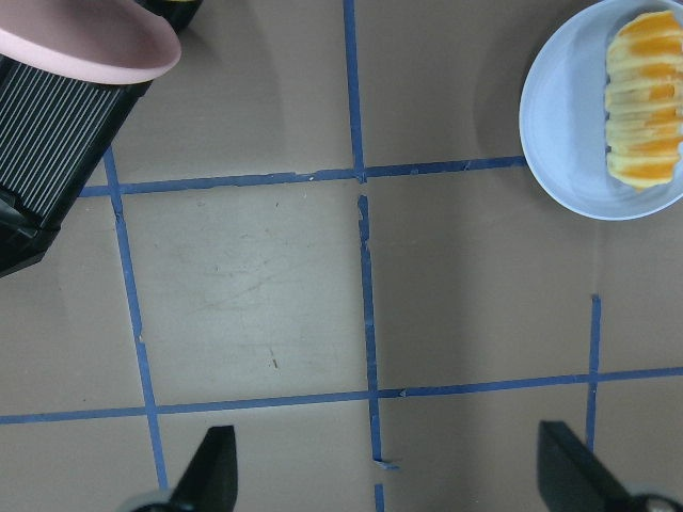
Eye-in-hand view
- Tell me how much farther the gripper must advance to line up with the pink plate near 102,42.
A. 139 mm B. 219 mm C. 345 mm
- B.
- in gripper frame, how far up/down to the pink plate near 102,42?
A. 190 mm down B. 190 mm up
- B.
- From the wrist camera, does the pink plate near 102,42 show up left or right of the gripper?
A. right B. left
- B.
